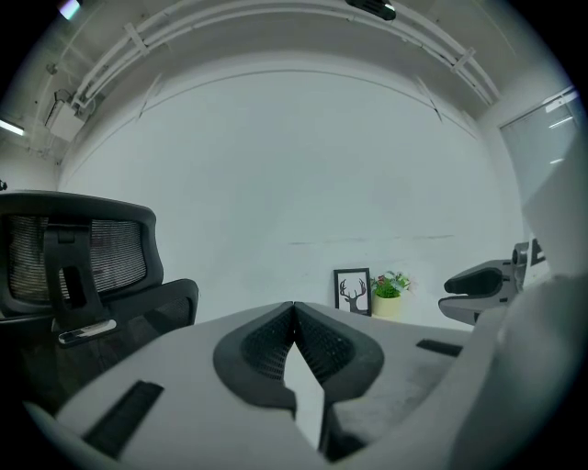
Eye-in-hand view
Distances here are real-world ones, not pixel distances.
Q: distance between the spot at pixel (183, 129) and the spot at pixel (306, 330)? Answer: About 105.8 cm apart.
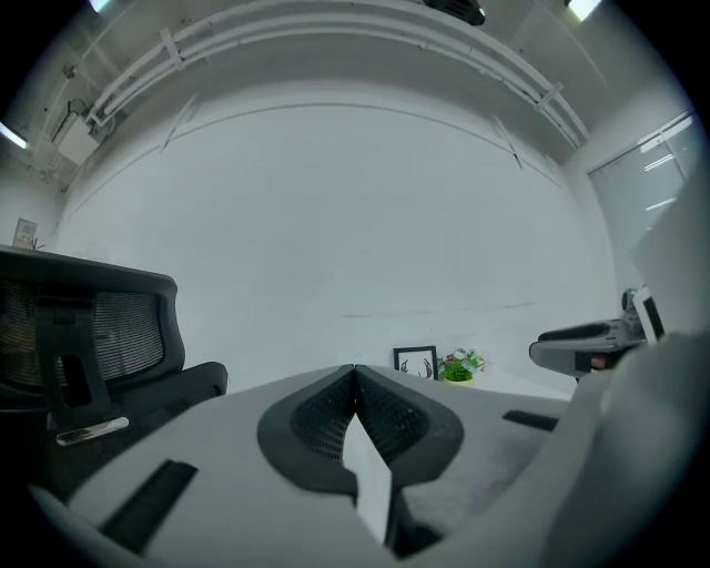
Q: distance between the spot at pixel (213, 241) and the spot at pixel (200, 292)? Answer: About 20.6 cm apart.
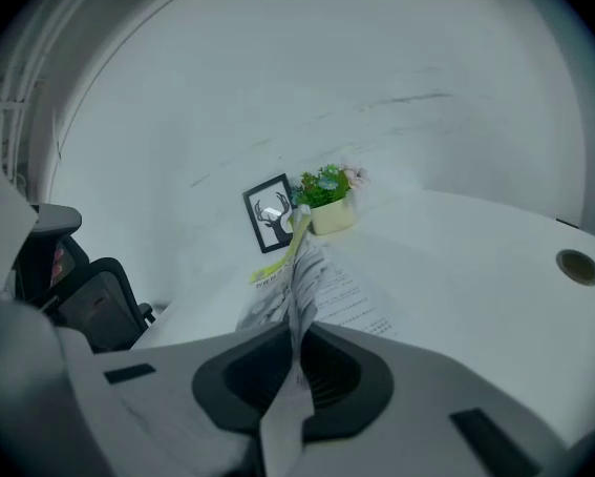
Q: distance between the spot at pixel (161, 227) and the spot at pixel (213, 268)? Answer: About 29.8 cm apart.
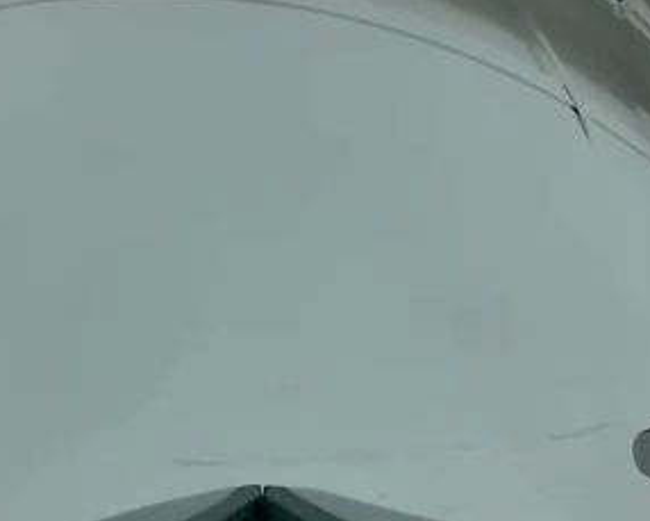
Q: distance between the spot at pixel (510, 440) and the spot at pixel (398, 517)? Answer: About 66.5 cm apart.
